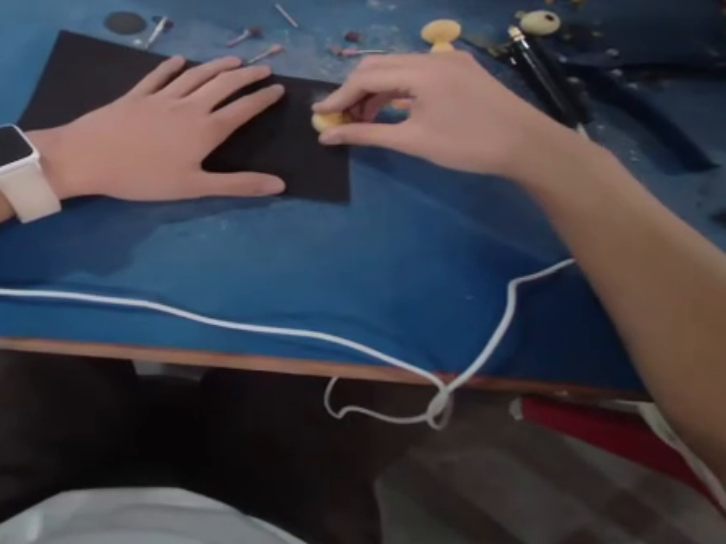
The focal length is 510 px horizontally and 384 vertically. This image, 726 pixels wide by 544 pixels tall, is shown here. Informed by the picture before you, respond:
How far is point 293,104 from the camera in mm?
340

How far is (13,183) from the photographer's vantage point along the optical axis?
207mm

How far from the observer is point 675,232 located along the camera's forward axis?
324 mm

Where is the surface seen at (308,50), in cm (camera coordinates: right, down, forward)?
(-3.2, -22.5, 36.7)

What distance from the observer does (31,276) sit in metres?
0.256

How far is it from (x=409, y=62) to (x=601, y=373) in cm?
26.3

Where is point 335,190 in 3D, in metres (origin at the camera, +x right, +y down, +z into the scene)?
(-0.015, -0.069, 0.344)

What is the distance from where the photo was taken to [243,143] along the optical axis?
0.319 meters

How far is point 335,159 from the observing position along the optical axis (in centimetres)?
34.8

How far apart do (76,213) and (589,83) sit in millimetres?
426

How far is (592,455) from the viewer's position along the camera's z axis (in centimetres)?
138.0

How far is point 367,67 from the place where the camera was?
0.988ft

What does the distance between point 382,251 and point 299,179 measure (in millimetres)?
78

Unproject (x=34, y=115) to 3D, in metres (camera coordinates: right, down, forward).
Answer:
(-0.216, -0.132, 0.281)

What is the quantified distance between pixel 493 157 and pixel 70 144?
237 millimetres

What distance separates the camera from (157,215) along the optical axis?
0.956ft

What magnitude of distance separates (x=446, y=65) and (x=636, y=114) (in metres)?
0.239
